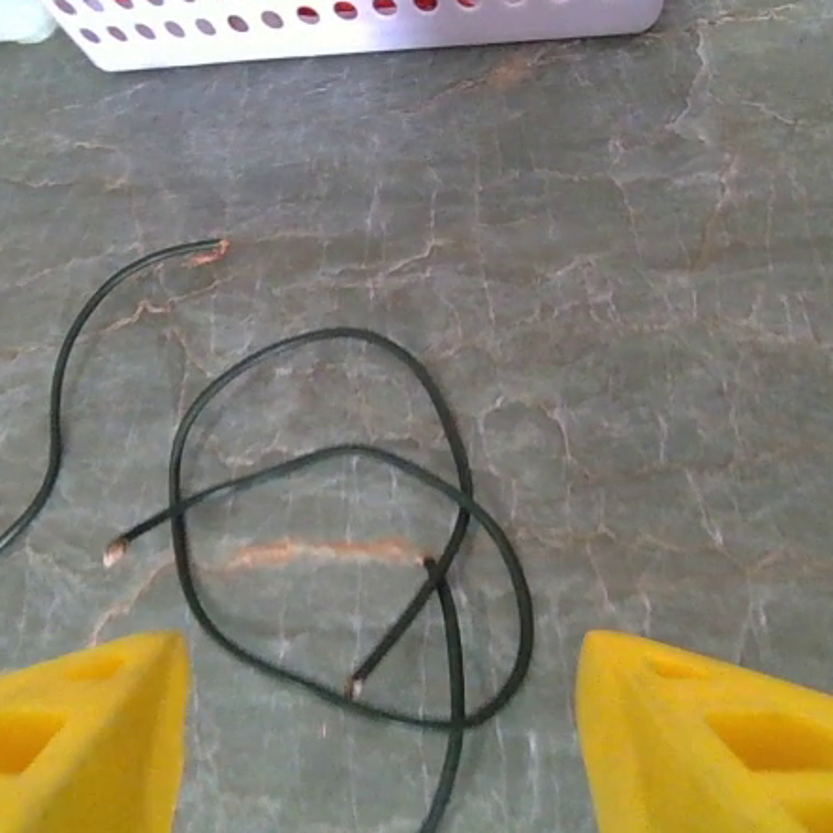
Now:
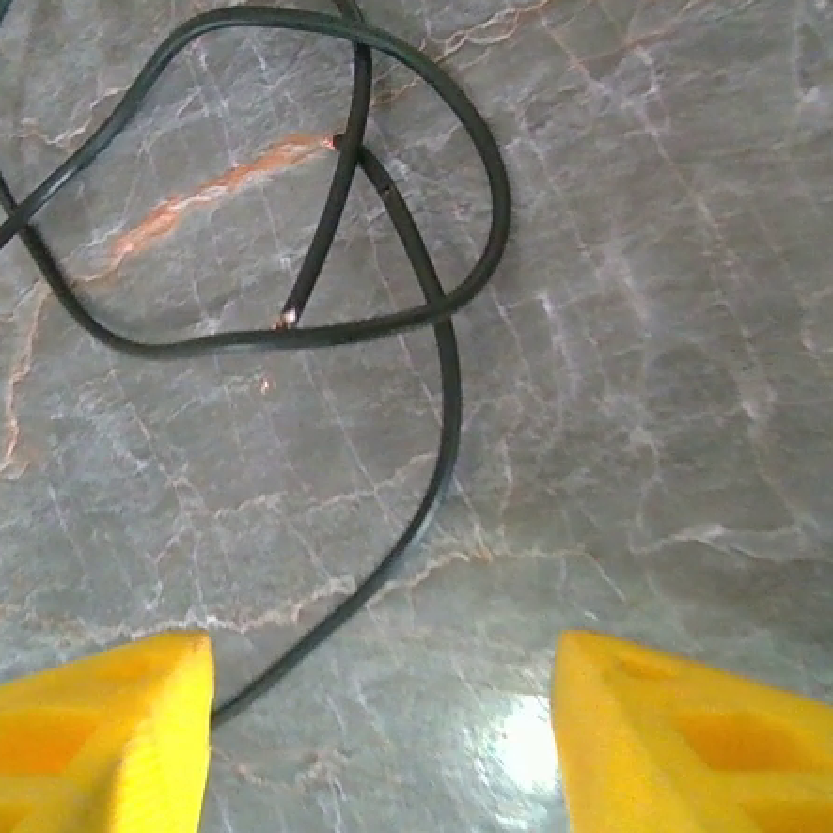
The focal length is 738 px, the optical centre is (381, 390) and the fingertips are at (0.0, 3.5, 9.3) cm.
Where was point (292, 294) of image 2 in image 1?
[361, 666]
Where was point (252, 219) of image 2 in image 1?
[345, 583]
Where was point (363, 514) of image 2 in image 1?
out of view
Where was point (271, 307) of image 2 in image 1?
[334, 653]
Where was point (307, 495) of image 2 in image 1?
[302, 813]
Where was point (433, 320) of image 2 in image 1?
[451, 730]
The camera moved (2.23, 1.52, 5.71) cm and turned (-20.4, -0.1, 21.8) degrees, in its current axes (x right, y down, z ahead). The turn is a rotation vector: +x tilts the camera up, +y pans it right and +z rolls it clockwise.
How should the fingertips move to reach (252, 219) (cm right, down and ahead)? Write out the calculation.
Same point in image 1: (345, 583)
Lens distortion: small
Without the rotation = (345, 583) rotated by (20.4, 0.1, -21.8) degrees = (370, 321)
Disparity in x = 370 - 252 = 118 px
Pixels from centre = 370 - 381 = -11 px
Depth = (focal length * move right - pixels from centre * move ahead) / disparity = (738 * 2.23 - (-11) * 5.71) / 118 = (1645.74 - (-62.81)) / 118 = 1708.55 / 118 = 14.5 cm
Right of the camera = (x - centre x) * depth / focal length = (252 - 381) * 14.5 / 738 = -2.5 cm
Down from the camera = (y - centre y) * depth / focal length = (219 - 390) * 14.5 / 738 = -3.4 cm
Offset = (right, down, depth) - fingertips = (-2.5, -3.4, 14.5) - (0.0, 3.5, 9.3) = (-2.5, -6.9, 5.2) cm
Between the fingers? no
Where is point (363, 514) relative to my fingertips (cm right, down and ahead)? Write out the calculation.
Same point in image 1: out of view, so can't triangulate
Depth: about 13.9 cm
Right of the camera = (x - centre x) * depth / focal length = (363 - 381) * 13.9 / 738 = -0.3 cm
Down from the camera = (y - centre y) * depth / focal length = (514 - 390) * 13.9 / 738 = 2.3 cm
Offset = (right, down, depth) - fingertips = (-0.3, 2.3, 13.9) - (0.0, 3.5, 9.3) = (-0.3, -1.2, 4.6) cm
Between the fingers? no
